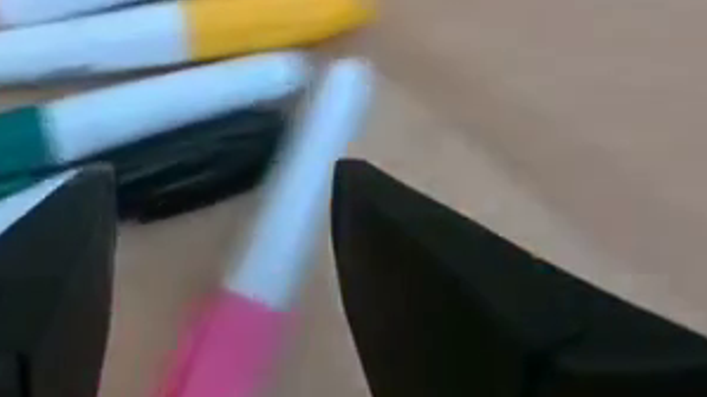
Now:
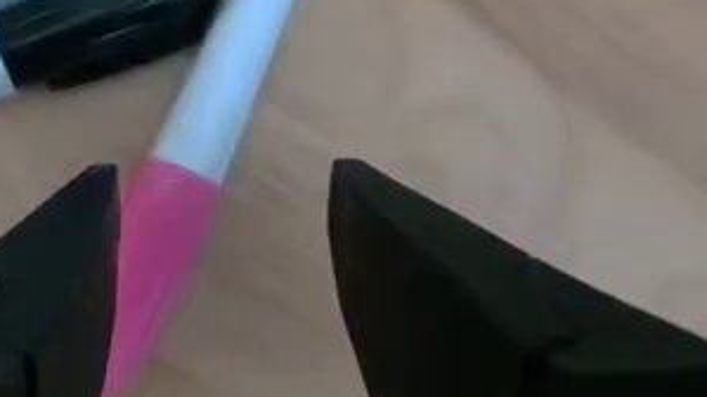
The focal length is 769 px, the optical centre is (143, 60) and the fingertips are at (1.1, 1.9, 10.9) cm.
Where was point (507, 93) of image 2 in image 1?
[528, 229]
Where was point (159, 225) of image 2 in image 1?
[231, 349]
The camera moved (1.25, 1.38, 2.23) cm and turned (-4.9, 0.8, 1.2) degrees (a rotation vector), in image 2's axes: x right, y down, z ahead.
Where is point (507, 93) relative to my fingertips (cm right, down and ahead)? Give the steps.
Same point in image 1: (528, 229)
Lens distortion: small
With the camera's turn undone = (528, 229) rotated by (4.9, -0.8, -1.2) degrees = (512, 153)
Disparity in y = 153 − 93 = 60 px
Pixels from centre = 153 − 60 = 93 px
Depth = (focal length × move down − pixels from centre × move ahead) ÷ disparity = (769 × 1.38 − 93 × 2.23) ÷ 60 = (1061.22 − 207.39) ÷ 60 = 853.83 ÷ 60 = 14.2 cm
Right of the camera = (x − centre x) × depth ÷ focal length = (507 − 143) × 14.2 ÷ 769 = 6.7 cm
Down from the camera = (y − centre y) × depth ÷ focal length = (93 − 60) × 14.2 ÷ 769 = 0.6 cm
Offset = (right, down, depth) − fingertips = (6.7, 0.6, 14.2) − (1.1, 1.9, 10.9) = (5.6, -1.3, 3.3) cm
Would the fingertips close on that exact spot? no
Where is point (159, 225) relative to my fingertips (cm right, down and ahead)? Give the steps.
Same point in image 1: (231, 349)
Lens distortion: small
With the camera's turn undone = (231, 349) rotated by (4.9, -0.8, -1.2) degrees = (223, 274)
Disparity in x = 223 − 159 = 64 px
Pixels from centre = 223 − 143 = 80 px
Depth = (focal length × move right − pixels from centre × move ahead) ÷ disparity = (769 × 1.25 − 80 × 2.23) ÷ 64 = (961.25 − 178.4) ÷ 64 = 782.85 ÷ 64 = 12.2 cm
Right of the camera = (x − centre x) × depth ÷ focal length = (159 − 143) × 12.2 ÷ 769 = 0.3 cm
Down from the camera = (y − centre y) × depth ÷ focal length = (225 − 60) × 12.2 ÷ 769 = 2.6 cm
Offset = (right, down, depth) − fingertips = (0.3, 2.6, 12.2) − (1.1, 1.9, 10.9) = (-0.8, 0.7, 1.3) cm
Would the fingertips close on that exact spot? maybe
